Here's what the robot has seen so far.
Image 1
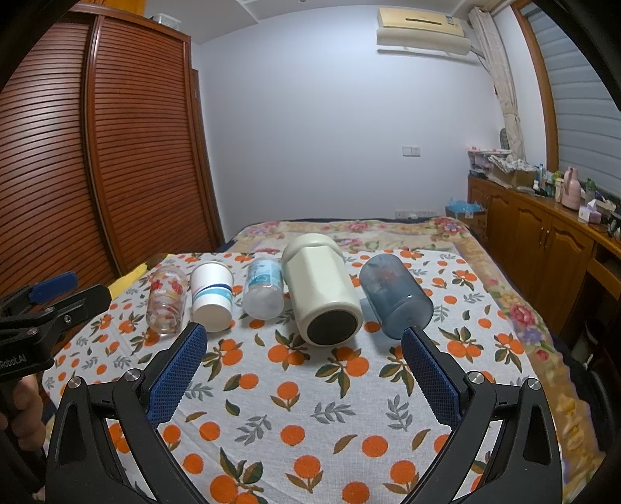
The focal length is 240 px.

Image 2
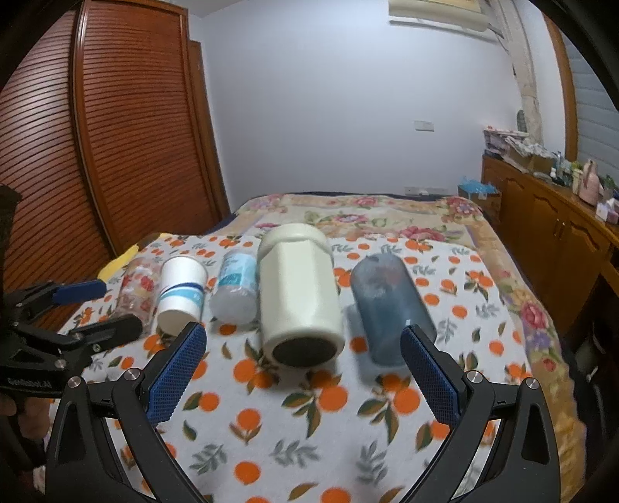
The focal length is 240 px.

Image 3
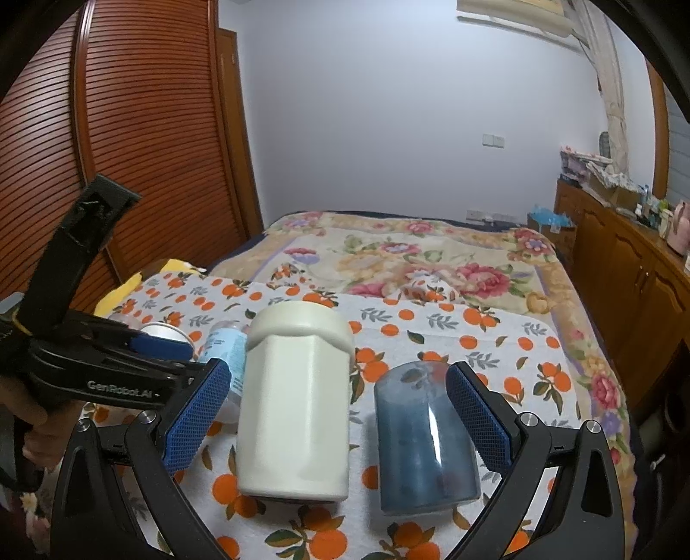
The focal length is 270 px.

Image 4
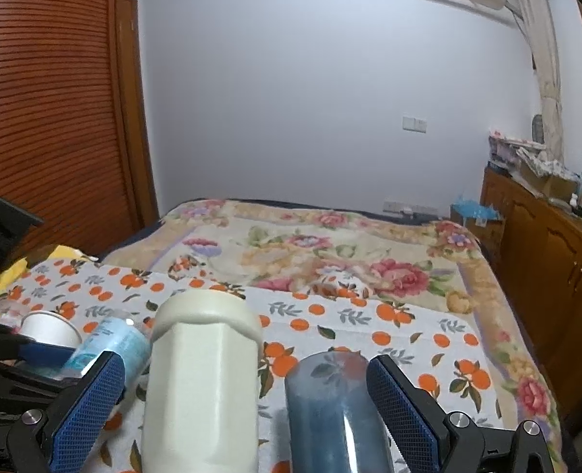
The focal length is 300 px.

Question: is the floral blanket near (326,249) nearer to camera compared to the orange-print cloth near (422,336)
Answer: No

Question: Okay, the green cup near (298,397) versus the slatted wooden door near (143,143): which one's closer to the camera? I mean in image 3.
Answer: The green cup

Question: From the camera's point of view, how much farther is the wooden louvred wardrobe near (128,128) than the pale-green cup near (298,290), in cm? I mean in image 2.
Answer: 49 centimeters

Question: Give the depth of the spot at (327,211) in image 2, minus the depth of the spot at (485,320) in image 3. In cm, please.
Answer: 93 centimeters

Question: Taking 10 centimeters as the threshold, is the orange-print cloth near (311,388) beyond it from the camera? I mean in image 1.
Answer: Yes

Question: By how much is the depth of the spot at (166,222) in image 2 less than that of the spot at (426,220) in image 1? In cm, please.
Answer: 35 centimeters

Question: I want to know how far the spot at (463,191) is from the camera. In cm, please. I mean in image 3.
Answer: 177 centimeters

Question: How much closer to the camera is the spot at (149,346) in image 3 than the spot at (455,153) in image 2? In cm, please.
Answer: 148 centimeters

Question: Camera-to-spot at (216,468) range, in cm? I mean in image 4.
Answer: 11 centimeters

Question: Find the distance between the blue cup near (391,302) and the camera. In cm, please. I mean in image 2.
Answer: 19 centimeters

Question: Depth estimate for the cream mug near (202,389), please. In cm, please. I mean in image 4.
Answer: 14 centimeters

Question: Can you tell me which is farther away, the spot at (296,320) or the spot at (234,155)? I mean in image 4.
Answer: The spot at (234,155)

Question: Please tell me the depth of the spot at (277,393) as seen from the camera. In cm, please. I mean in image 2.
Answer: 19 centimeters

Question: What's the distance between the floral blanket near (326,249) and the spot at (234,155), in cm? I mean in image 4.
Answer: 136 centimeters

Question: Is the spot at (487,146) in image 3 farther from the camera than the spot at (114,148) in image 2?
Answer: Yes

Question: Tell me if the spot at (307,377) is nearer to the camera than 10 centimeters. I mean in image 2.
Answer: No

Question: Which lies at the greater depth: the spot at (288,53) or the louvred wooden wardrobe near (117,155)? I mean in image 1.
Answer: The spot at (288,53)

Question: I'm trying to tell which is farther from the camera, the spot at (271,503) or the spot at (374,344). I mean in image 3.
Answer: The spot at (374,344)

